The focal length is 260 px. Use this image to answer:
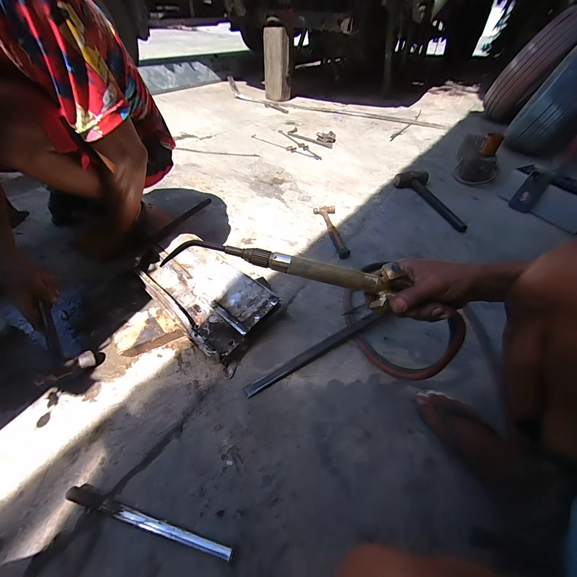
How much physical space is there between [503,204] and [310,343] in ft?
3.971

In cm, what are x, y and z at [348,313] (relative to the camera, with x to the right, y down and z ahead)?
(16.5, 6.8, 71.5)

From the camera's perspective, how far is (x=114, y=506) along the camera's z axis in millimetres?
435

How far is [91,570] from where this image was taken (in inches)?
15.28

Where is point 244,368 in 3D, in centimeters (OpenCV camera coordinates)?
(-10.4, 18.7, 61.6)

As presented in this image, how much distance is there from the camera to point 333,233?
3.218ft

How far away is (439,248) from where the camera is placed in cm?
97.9

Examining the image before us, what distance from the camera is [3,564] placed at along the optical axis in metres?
0.399

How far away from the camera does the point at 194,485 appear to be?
1.534 feet

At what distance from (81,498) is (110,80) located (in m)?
0.733

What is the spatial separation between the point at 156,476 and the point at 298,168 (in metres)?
1.390

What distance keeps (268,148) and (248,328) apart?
53.77 inches

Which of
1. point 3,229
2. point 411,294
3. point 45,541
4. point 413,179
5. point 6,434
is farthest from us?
point 413,179

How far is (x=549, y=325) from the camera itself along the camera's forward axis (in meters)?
0.273

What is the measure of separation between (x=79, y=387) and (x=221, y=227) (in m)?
0.679

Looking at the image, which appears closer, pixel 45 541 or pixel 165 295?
pixel 45 541

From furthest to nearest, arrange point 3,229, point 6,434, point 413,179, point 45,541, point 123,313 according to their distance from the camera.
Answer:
point 413,179
point 123,313
point 3,229
point 6,434
point 45,541

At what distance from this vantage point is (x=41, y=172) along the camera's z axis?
0.518 metres

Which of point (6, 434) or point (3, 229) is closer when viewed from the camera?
point (6, 434)

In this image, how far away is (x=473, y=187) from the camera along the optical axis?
4.335 ft

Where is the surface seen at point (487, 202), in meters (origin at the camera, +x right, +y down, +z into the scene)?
(0.931, -0.404, 1.228)

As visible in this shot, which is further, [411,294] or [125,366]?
[125,366]

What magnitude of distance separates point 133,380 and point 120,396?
38 mm
